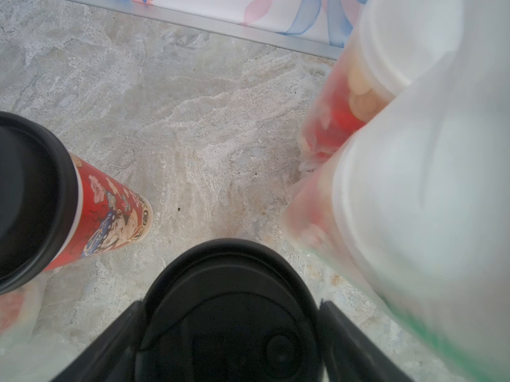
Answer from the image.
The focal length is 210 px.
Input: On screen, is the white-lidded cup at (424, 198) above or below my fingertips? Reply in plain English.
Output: In the photo, the white-lidded cup at (424, 198) is above the fingertips.
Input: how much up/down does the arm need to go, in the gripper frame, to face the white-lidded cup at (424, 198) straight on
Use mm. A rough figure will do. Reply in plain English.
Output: A correction of 53 mm up.
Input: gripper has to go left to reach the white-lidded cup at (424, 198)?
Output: no
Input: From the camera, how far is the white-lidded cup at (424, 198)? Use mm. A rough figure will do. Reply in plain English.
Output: Depth: 74 mm.
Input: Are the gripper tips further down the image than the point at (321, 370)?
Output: No.
